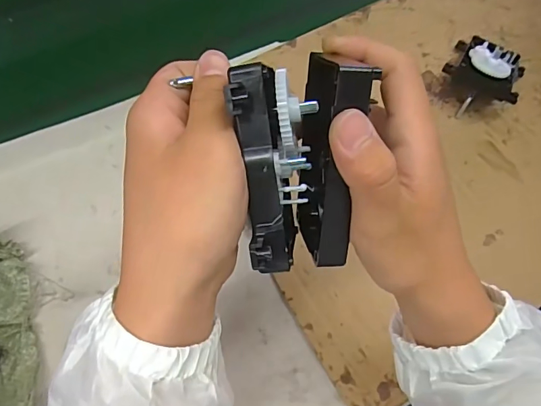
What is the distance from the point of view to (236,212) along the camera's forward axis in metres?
0.201

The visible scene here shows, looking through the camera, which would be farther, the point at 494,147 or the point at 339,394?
the point at 494,147

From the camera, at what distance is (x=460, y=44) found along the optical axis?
1.824 feet

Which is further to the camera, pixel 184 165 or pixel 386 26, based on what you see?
pixel 386 26

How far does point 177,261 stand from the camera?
0.191m

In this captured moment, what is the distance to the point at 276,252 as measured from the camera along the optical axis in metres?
0.219

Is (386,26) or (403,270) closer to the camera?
(403,270)

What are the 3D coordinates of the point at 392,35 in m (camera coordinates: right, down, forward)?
(0.155, -0.213, 0.566)

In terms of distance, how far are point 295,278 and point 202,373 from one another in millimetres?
207

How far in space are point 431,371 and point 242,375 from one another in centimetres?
18.1

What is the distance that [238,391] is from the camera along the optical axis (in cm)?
38.0

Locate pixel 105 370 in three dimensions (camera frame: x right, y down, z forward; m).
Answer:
(-0.073, 0.074, 0.197)

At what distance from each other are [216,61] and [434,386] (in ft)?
0.706

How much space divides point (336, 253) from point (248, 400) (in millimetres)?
214

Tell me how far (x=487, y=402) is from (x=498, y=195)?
288 millimetres

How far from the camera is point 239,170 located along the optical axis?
203mm

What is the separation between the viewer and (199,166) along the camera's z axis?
0.193 metres

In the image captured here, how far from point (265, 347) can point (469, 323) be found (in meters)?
0.204

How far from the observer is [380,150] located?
19.1cm

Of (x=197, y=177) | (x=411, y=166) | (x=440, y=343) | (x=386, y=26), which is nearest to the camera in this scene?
(x=197, y=177)

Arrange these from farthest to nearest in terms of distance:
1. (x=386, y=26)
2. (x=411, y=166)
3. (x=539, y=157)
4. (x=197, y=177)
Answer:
1. (x=386, y=26)
2. (x=539, y=157)
3. (x=411, y=166)
4. (x=197, y=177)

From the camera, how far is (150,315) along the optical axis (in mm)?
195

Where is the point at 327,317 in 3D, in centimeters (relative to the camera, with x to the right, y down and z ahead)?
(5.2, 10.5, 40.9)
